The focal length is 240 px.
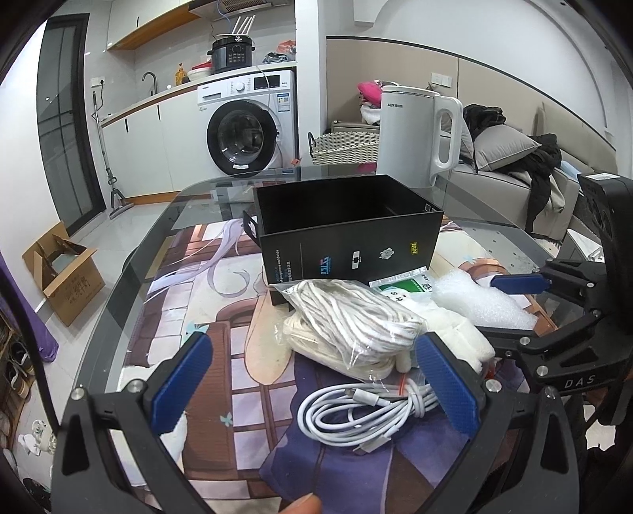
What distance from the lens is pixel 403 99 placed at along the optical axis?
1.241 feet

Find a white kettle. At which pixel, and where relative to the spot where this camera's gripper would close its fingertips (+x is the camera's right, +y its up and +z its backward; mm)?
(419,134), offset (214, 299, -284)

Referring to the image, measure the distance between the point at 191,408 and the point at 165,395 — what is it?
102 mm

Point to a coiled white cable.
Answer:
(367, 411)

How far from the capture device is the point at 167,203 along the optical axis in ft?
5.522

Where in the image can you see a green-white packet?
[411, 285]

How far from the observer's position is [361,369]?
138 millimetres

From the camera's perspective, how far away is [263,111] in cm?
108.1

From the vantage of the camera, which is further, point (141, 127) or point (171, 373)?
point (141, 127)

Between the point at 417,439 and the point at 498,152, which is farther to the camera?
the point at 498,152

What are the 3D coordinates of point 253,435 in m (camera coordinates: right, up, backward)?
(-0.040, -0.112, -0.124)

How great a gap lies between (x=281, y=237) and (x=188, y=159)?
170.2 cm

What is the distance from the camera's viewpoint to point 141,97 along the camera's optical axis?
1.504 meters

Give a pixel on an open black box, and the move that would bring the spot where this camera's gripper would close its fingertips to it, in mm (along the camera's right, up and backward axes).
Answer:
(348, 233), offset (27, 58, -58)

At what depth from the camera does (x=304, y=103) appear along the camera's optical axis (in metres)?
1.152

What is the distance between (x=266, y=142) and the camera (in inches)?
46.78

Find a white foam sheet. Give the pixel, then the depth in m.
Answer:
[479, 300], 0.147 m

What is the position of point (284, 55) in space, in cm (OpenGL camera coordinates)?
(-18.5, 124.4, -105.5)

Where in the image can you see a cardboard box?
[63,272]

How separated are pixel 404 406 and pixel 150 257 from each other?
35.2 centimetres

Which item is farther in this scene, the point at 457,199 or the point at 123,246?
the point at 123,246

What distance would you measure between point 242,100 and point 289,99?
0.258 m

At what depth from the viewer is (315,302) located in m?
0.160
